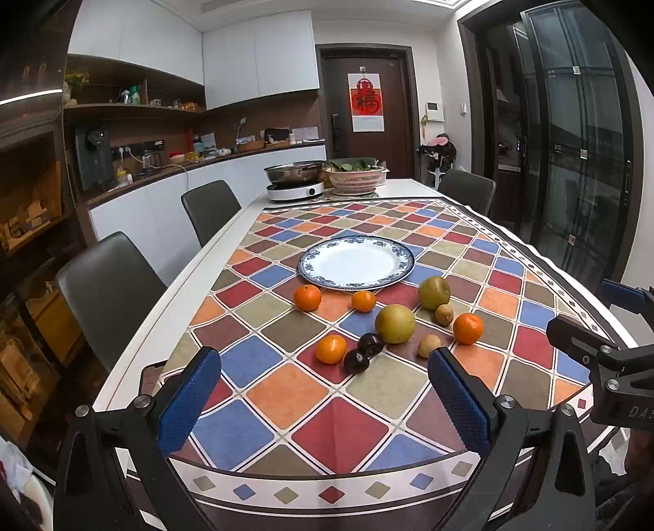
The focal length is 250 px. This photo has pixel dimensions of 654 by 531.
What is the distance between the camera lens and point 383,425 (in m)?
0.202

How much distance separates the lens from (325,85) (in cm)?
193.8

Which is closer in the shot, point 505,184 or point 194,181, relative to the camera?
point 194,181

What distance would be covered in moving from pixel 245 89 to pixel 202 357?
2288mm

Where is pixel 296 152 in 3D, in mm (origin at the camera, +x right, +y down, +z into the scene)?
(-233, -1065, 1947)

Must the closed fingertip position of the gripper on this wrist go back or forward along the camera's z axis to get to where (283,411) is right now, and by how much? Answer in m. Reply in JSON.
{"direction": "forward", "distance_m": 0.096}

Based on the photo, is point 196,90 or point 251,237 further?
point 196,90

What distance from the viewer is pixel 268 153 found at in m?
1.936

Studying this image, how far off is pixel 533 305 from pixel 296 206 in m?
0.819

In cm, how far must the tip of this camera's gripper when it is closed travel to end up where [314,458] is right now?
13.4

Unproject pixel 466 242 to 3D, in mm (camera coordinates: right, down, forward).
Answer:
(337, -83, 524)

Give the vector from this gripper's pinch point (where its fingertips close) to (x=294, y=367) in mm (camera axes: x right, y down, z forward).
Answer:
(-34, 69, 146)

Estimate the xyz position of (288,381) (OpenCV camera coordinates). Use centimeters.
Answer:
(-3.9, 11.5, 26.0)

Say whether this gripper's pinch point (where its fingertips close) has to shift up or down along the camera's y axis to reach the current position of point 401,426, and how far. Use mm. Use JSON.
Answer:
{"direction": "down", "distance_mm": 105}

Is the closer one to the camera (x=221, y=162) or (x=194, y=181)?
(x=194, y=181)

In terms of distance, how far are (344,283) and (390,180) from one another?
1.105 meters

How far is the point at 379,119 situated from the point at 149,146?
213.2 cm

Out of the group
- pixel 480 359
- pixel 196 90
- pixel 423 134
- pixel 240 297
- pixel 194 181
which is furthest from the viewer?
pixel 423 134

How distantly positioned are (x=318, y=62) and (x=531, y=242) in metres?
2.164

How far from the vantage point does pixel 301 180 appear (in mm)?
956

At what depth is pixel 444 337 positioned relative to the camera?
0.290m

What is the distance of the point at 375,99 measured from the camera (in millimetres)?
2059

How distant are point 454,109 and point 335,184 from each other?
181.6cm

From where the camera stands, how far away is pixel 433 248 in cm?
51.1

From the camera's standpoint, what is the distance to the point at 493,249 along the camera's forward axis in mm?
488

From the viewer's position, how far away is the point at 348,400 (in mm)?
233

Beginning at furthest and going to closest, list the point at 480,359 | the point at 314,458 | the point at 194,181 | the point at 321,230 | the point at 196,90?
the point at 196,90 → the point at 194,181 → the point at 321,230 → the point at 480,359 → the point at 314,458
